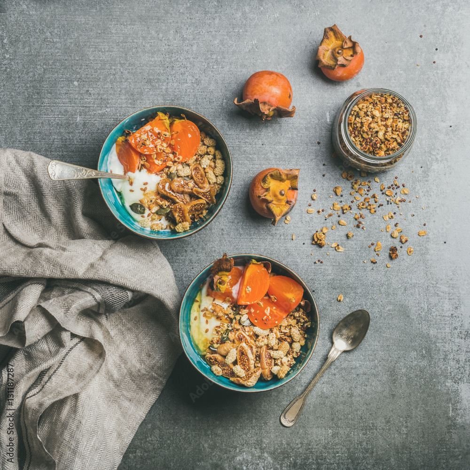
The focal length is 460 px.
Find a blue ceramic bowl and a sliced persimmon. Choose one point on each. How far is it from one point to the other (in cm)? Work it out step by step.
Blue ceramic bowl: at (207, 367), depth ~ 45.6 cm
Sliced persimmon: at (152, 136), depth ~ 45.7 cm
Difference in the image plane ~ 23.5 cm
Depth difference = 45.7 - 45.6 = 0.1 cm
Total distance = sqrt(difference in the image plane**2 + depth difference**2) = sqrt(23.5**2 + 0.1**2) = 23.5 cm
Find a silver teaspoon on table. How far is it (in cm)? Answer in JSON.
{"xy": [340, 344], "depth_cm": 49.3}
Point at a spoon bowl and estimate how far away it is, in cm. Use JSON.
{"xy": [351, 330], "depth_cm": 49.5}
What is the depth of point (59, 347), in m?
0.461
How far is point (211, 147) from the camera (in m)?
0.474
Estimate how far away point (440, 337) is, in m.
0.508
